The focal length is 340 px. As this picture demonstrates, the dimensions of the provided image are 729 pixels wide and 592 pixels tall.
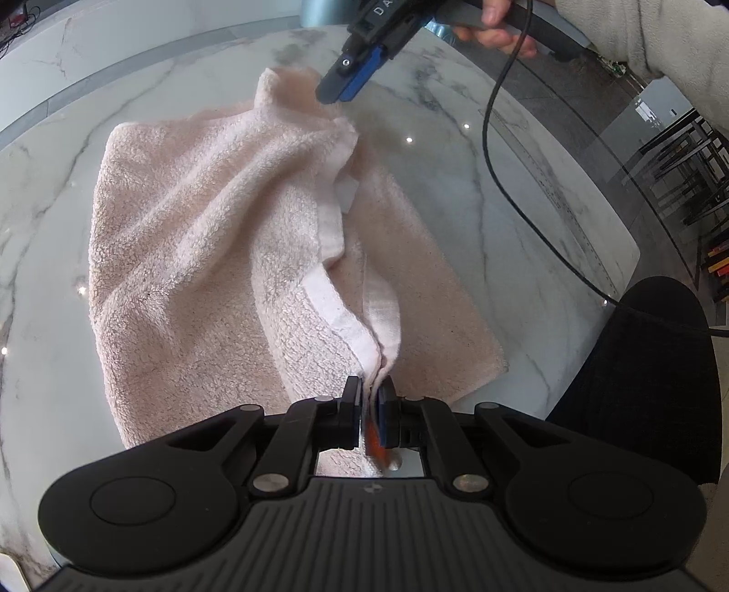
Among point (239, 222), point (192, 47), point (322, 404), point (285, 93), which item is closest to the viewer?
point (322, 404)

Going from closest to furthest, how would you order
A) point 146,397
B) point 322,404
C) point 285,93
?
point 322,404 → point 146,397 → point 285,93

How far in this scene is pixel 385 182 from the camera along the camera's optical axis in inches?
11.10

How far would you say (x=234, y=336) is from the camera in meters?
0.201

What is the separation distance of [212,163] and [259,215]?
63 millimetres

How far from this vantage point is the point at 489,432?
8.0 cm

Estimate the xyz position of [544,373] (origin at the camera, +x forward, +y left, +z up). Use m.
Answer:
(0.269, -0.154, -0.062)

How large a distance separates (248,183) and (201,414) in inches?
6.06

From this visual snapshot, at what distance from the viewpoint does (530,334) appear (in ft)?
0.913

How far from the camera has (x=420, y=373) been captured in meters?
0.230

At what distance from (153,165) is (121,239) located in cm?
6.9

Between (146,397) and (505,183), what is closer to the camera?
(146,397)

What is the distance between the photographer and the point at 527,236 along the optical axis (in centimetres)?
32.3

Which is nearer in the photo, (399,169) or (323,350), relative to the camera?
(323,350)

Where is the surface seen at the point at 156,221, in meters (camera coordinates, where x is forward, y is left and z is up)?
(0.202, 0.152, 0.059)

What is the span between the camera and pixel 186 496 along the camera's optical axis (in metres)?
0.050

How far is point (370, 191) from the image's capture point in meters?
0.275

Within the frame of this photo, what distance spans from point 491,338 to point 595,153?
67.93 inches

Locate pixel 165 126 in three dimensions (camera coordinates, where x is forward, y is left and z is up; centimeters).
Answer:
(22.0, 17.3, 14.9)

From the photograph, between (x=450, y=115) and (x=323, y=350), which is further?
(x=450, y=115)

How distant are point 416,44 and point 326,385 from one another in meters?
0.539

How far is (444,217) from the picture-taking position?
29.6 centimetres

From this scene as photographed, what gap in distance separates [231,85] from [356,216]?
221 mm
